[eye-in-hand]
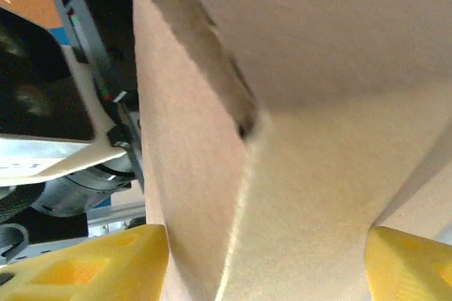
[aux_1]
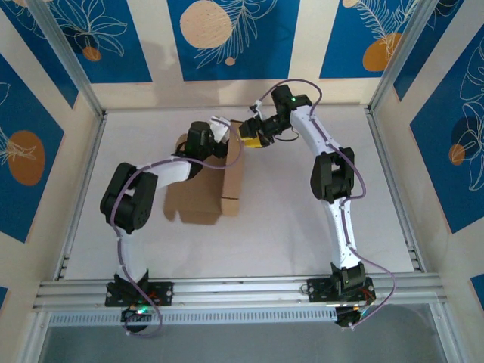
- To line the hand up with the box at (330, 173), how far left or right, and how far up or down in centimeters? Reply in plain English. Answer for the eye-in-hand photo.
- About 1.2 centimeters to the right and 3.5 centimeters up.
